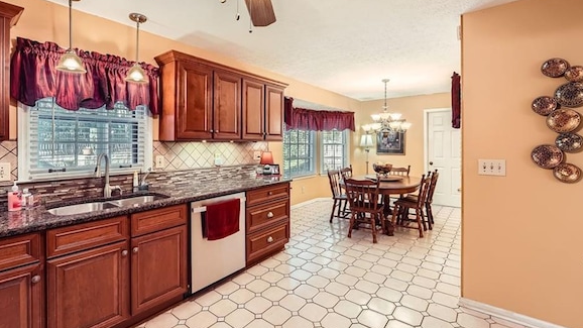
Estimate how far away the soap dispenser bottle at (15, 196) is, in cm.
179.1
